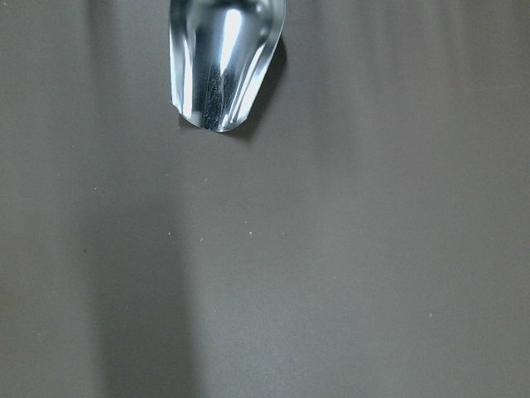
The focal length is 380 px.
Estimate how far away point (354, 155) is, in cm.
36.0
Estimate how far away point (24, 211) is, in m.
0.349
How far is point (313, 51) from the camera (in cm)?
35.9
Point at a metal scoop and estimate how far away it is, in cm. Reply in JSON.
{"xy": [224, 41], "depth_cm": 33.3}
